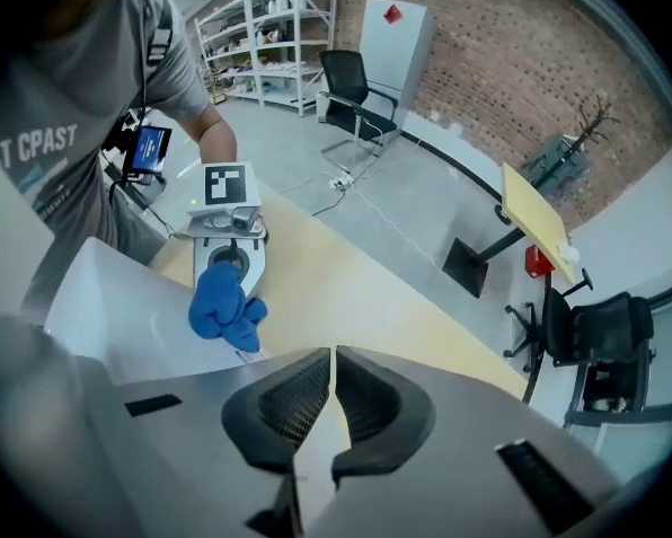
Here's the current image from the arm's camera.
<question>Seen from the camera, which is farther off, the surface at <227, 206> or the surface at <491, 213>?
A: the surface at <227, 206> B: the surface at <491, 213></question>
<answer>B</answer>
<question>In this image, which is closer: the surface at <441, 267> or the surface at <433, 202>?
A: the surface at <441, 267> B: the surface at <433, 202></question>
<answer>A</answer>
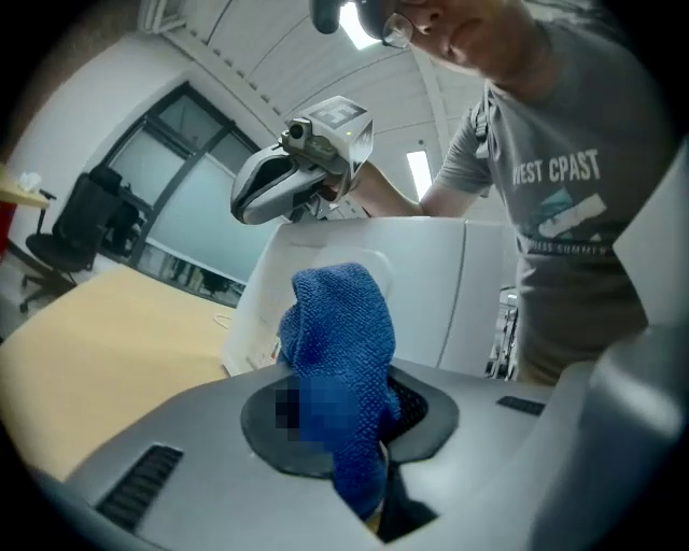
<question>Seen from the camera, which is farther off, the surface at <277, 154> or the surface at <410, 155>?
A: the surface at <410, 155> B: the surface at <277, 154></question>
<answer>A</answer>
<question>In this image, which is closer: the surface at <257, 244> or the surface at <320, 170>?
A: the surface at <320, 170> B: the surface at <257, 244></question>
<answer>A</answer>
